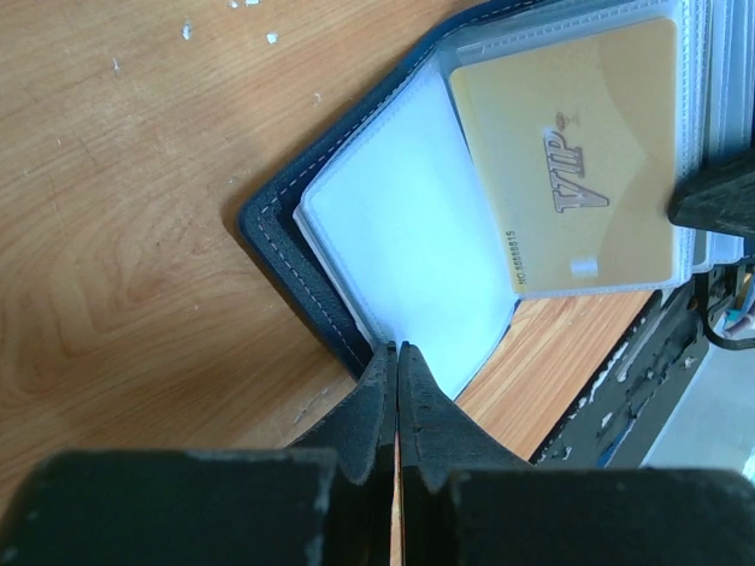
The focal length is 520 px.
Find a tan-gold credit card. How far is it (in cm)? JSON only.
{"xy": [565, 105], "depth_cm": 14.2}
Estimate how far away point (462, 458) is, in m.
0.075
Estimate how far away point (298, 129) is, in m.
0.119
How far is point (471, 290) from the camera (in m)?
0.172
